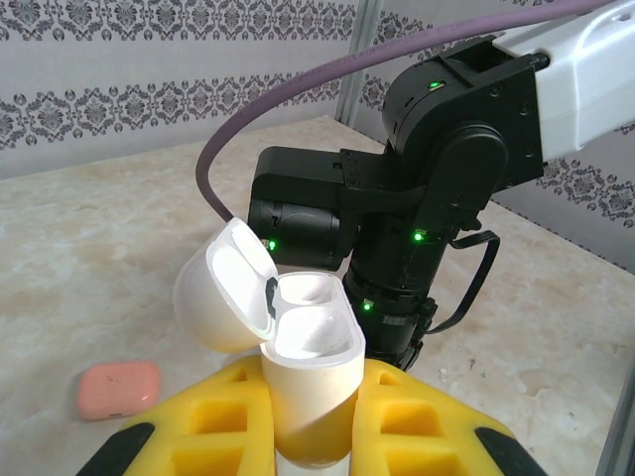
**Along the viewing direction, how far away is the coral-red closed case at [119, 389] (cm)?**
30.2 cm

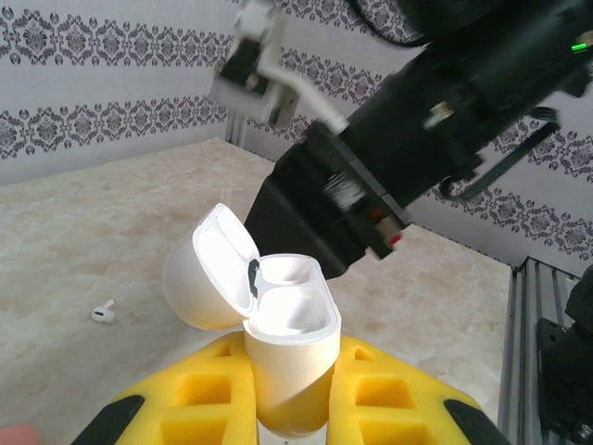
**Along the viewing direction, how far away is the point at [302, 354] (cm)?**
7.0 cm

